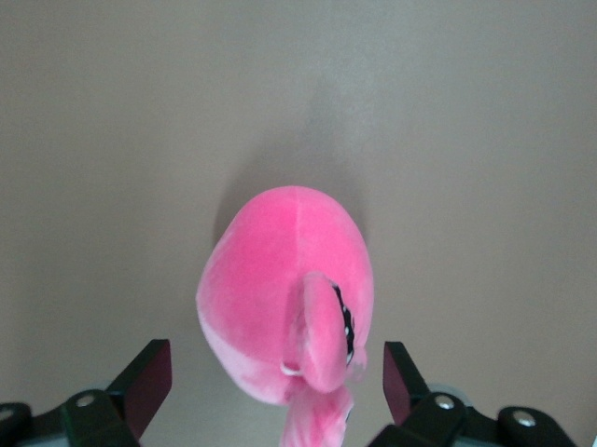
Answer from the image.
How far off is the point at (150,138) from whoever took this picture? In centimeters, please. 35.9 centimeters.
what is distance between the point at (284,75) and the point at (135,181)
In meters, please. Roughly 0.183 meters.
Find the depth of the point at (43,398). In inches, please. It's about 15.9 inches away.
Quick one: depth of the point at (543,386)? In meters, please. I'd say 0.409 meters.
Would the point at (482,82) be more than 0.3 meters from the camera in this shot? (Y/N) Y.
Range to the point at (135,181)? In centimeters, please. It's roughly 36.6 centimeters from the lens.
